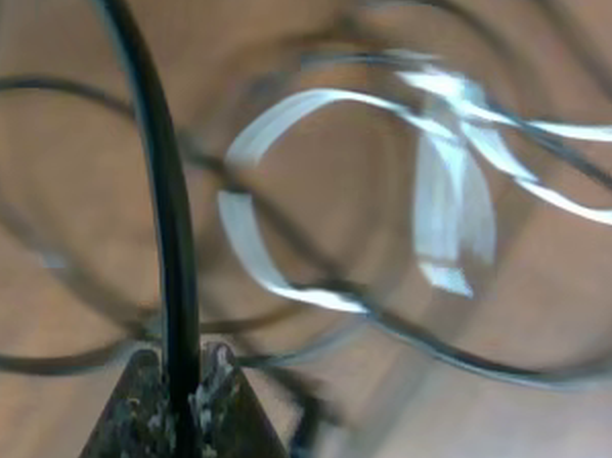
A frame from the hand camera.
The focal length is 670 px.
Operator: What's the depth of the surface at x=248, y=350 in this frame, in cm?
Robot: 30.6
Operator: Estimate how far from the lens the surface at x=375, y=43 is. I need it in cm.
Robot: 32.2
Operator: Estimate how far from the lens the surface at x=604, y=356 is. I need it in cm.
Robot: 31.0
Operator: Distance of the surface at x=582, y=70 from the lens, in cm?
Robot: 32.2
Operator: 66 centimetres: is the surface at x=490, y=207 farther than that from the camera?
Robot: no
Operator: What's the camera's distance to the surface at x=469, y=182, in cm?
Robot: 31.6
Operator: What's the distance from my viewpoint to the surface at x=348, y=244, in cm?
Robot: 31.2
